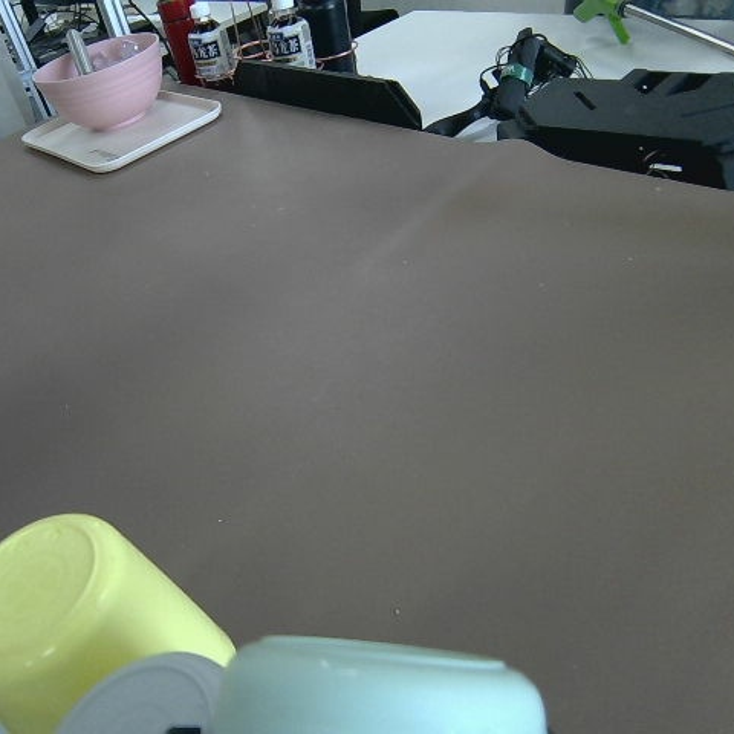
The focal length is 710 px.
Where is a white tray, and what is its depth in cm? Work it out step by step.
Pixel: (175, 115)
Edges: (49, 153), (219, 109)
Size in the image = √((219 − 49)² + (153 − 109)²) = 176 px
Actual size ≈ 26.0 cm
Depth = focal length × actual size ÷ size in the image = 710 × 26.0 ÷ 176 = 104.9 cm
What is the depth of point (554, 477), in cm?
39.3
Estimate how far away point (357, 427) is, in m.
0.461
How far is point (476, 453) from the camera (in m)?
0.420
